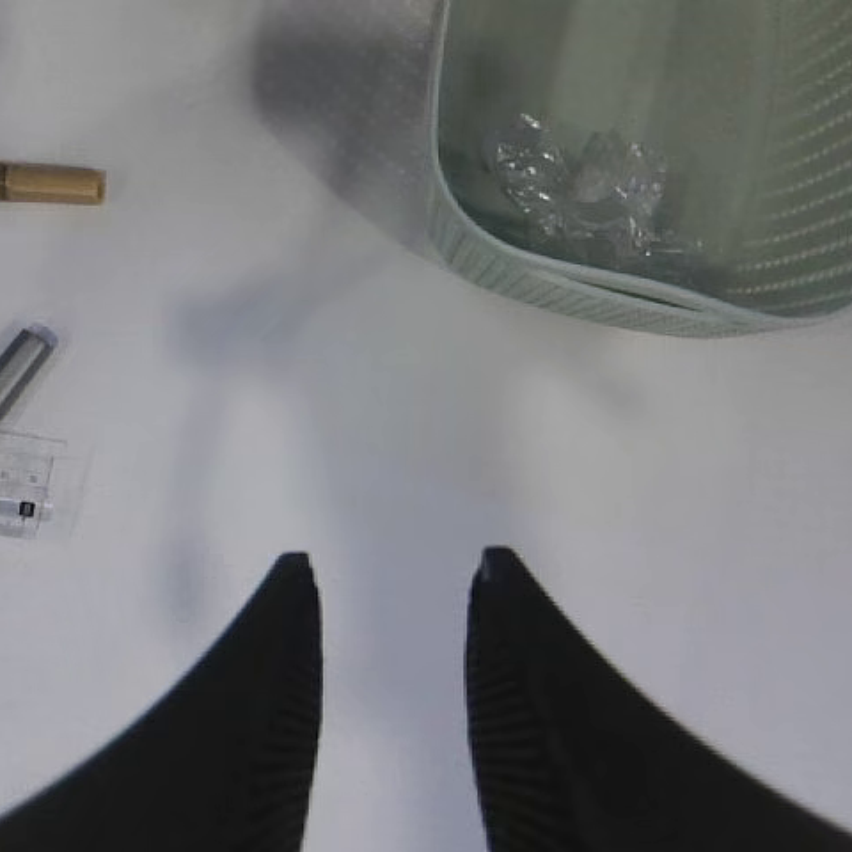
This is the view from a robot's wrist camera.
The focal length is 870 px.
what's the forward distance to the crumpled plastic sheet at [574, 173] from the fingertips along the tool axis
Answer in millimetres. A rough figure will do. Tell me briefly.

I'd say 223 millimeters.

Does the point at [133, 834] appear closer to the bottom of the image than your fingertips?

Yes.

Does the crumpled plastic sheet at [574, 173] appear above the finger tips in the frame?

Yes.

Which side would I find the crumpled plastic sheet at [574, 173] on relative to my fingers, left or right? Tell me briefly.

That's right.

